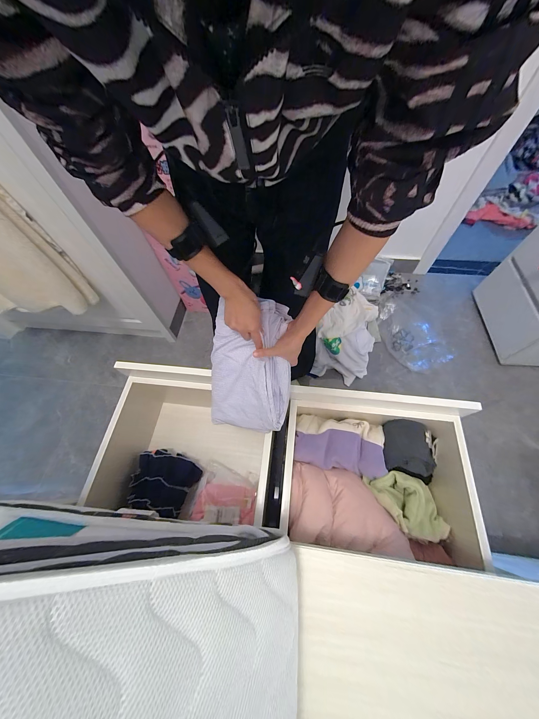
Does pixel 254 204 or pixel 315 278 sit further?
pixel 254 204

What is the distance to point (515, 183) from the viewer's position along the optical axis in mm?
1374

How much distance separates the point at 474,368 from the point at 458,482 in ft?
2.19

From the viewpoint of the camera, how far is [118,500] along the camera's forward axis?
706mm

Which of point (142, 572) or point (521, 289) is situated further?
point (521, 289)

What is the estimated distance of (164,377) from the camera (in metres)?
0.79

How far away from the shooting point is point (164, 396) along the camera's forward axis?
91.8cm

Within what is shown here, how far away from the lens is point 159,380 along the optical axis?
0.78 m

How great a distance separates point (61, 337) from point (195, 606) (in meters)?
1.37

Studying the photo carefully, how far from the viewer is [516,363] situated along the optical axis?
3.034ft

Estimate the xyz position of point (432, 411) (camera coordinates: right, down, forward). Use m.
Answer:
(0.473, 0.150, 0.709)

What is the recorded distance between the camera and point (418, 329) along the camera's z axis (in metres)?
1.09

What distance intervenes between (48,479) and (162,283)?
2.801ft

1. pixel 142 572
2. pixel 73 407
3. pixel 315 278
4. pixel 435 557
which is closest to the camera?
pixel 142 572

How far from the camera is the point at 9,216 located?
1.960 feet

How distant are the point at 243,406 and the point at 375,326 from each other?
80.1 cm

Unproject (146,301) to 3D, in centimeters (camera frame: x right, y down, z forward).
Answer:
(-46.6, -21.8, 92.3)

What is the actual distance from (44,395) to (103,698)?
122.2cm

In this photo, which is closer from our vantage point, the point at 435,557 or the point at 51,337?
the point at 435,557

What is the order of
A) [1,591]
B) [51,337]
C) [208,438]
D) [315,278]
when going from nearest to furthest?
[1,591]
[315,278]
[208,438]
[51,337]

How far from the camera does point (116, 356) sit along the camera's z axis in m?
1.10

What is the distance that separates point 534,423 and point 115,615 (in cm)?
135.3

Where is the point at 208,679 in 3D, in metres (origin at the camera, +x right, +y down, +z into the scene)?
(-0.063, 0.333, 0.254)
